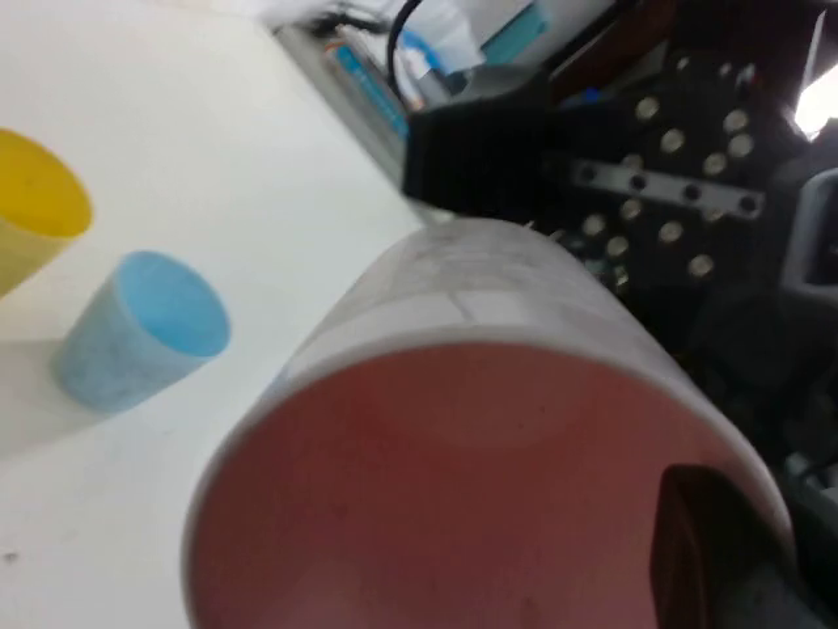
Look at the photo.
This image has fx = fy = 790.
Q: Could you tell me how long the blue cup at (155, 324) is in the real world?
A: 10.5cm.
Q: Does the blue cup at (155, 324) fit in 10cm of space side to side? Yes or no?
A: Yes
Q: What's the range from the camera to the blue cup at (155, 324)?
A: Somewhere near 48.6cm.
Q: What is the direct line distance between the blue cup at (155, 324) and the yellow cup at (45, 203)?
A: Estimated: 9.3cm.
